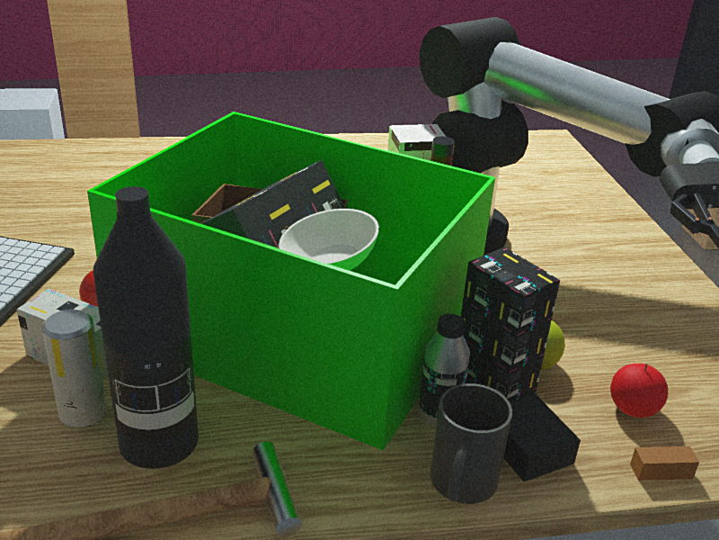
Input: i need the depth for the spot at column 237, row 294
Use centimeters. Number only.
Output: 91.5
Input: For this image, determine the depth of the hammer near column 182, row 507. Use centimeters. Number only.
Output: 81.2
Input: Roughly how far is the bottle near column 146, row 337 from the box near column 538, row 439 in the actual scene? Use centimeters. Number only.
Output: 43.5
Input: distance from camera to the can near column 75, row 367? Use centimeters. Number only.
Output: 88.0
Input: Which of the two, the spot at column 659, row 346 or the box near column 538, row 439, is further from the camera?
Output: spot at column 659, row 346
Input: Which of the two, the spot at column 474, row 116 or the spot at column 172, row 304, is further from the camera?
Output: spot at column 474, row 116
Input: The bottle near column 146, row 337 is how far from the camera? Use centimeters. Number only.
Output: 79.0
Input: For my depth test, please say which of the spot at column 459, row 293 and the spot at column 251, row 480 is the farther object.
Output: spot at column 459, row 293
